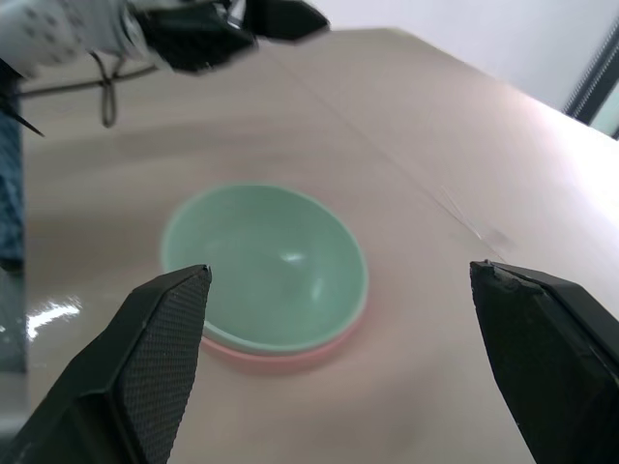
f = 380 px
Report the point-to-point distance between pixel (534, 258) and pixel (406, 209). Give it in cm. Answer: The direct distance between pixel (534, 258) and pixel (406, 209) works out to 13.2 cm.
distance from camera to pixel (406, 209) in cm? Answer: The camera's distance to pixel (406, 209) comes out to 40.9 cm.
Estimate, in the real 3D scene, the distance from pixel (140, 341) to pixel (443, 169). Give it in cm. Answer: The segment joining pixel (140, 341) and pixel (443, 169) has a length of 46.7 cm.
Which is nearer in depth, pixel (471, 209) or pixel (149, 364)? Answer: For pixel (471, 209) versus pixel (149, 364), closer to the camera is pixel (149, 364).
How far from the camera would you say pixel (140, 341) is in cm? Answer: Along the camera's viewing axis, pixel (140, 341) is 6.5 cm out.
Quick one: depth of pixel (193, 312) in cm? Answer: In camera coordinates, pixel (193, 312) has a depth of 8.6 cm.
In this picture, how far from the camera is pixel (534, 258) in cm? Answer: The camera sees pixel (534, 258) at a depth of 37.3 cm.
